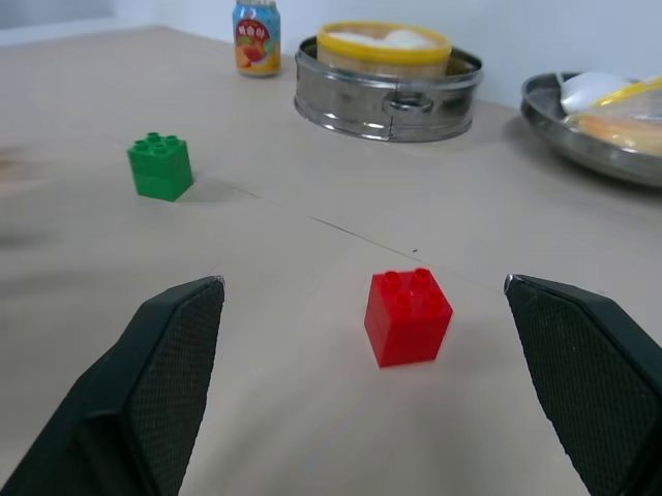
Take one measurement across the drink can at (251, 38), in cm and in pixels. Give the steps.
Real size ≈ 5.9 cm
Edge pixels: (234, 38), (279, 38)
Apparent size = 279 - 234 = 45 px
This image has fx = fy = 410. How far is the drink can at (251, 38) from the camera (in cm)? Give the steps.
Depth = focal length * real size / apparent size = 410 * 5.9 / 45 = 53.8 cm
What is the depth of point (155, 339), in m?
0.067
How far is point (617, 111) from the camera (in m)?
0.352
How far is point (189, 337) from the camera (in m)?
0.078
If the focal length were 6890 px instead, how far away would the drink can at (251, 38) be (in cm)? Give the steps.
Depth = focal length * real size / apparent size = 6890 * 5.9 / 45 = 903.4 cm
